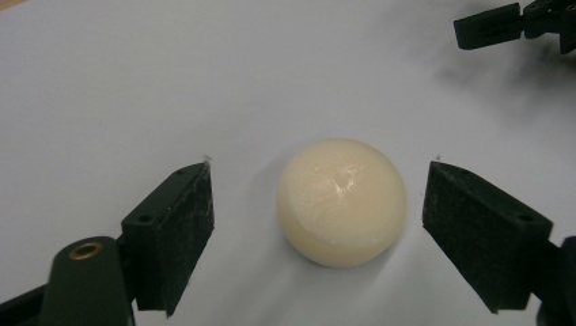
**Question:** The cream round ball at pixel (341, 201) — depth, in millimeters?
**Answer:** Around 139 millimeters.

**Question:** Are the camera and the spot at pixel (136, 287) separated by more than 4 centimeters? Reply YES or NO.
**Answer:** YES.

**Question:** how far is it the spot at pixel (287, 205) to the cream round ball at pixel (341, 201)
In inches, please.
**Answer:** Around 1.0 inches.

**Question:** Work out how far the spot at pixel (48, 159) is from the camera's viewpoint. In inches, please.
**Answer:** Around 7.6 inches.

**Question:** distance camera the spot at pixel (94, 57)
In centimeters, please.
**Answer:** Around 24.7 centimeters.

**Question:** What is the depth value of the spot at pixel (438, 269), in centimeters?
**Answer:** Around 15.9 centimeters.

